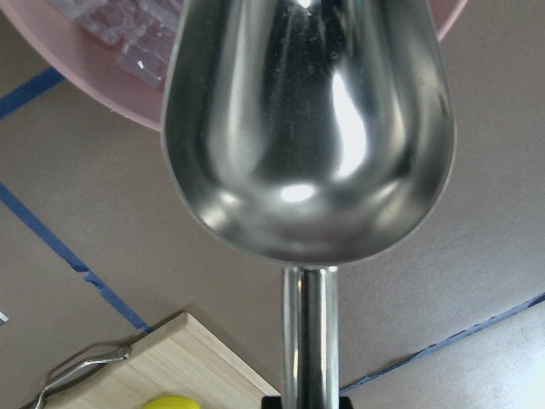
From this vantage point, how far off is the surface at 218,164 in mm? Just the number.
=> 126
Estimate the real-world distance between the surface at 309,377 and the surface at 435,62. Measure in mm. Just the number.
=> 112
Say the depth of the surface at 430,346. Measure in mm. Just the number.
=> 422
